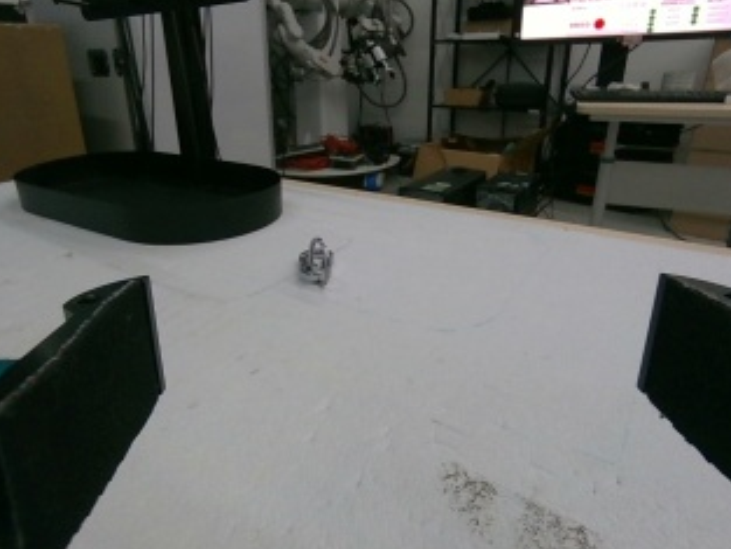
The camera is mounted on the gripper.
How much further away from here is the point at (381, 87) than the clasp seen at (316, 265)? 332.6 cm
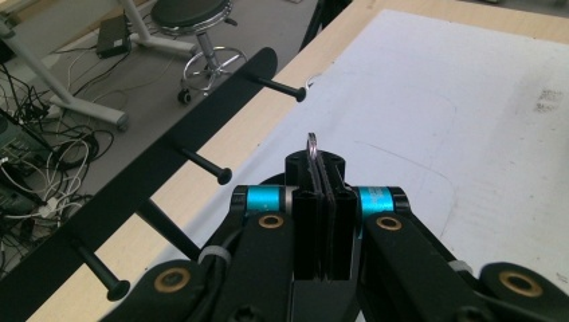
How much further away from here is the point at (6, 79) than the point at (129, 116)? 39.7 cm
